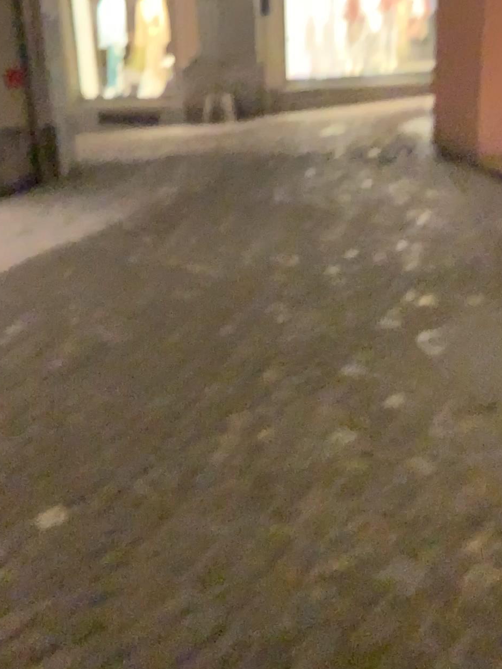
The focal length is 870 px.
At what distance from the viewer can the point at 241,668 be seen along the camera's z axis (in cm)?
180

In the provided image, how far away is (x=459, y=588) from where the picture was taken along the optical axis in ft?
6.48

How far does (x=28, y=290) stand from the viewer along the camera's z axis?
15.4 ft

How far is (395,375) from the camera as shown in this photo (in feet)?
10.3

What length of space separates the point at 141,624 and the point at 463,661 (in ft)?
2.35

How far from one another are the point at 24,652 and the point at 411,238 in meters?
3.34

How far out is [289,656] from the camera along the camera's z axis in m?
1.82

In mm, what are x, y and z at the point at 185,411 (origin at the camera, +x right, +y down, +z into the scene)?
(-229, 269, 3040)

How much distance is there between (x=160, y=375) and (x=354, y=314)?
0.91 meters

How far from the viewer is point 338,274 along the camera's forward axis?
169 inches

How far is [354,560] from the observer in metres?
2.13

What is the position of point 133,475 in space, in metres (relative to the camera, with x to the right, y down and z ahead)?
(-0.36, 0.43, 2.64)

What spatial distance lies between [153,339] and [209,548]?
1.64m

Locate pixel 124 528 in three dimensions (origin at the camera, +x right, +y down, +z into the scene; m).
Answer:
(-0.34, 0.53, 2.37)

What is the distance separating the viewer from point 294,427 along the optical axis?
9.33 feet

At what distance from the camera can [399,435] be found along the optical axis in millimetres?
2707
